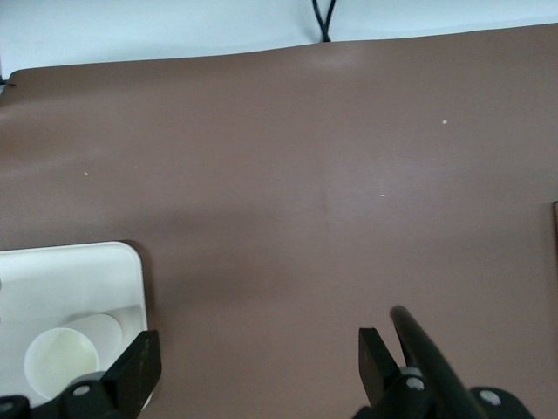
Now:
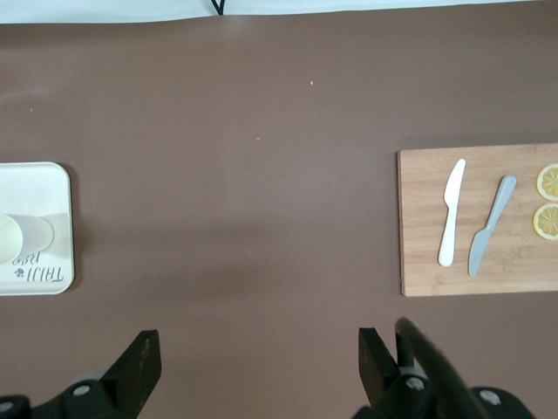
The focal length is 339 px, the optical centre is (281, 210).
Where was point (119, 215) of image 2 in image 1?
[207, 302]
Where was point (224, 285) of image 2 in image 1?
[348, 383]
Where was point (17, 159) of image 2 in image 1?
[71, 237]
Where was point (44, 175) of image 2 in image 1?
[108, 259]
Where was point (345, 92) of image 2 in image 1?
[486, 132]
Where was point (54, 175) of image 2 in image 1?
[120, 257]
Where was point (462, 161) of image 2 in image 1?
out of view
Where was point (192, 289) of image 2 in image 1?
[306, 390]
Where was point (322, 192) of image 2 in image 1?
[464, 257]
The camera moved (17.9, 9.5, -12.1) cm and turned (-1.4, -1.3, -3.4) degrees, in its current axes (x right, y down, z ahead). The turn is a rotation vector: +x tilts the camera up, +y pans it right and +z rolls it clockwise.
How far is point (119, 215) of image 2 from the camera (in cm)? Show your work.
Match in image 1: (207, 302)
Lens distortion: small
Corrected for the turn = (207, 302) rotated by (1.4, 1.3, 3.4) degrees = (210, 288)
Disparity in x = 210 − 119 = 91 px
Pixels from centre = 210 − 281 = -71 px
Depth = (focal length × move right − pixels from centre × move ahead) ÷ disparity = (339 × 17.9 − (-71) × (-12.1)) ÷ 91 = (6068.1 − 859.1) ÷ 91 = 5209 ÷ 91 = 57.2 cm
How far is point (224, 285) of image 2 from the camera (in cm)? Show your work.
Match in image 1: (348, 383)
Lens distortion: small
Corrected for the turn = (348, 383) rotated by (1.4, 1.3, 3.4) degrees = (345, 377)
Disparity in x = 345 − 224 = 121 px
Pixels from centre = 345 − 281 = 64 px
Depth = (focal length × move right − pixels from centre × move ahead) ÷ disparity = (339 × 17.9 − 64 × (-12.1)) ÷ 121 = (6068.1 − (-774.4)) ÷ 121 = 6842.5 ÷ 121 = 56.5 cm
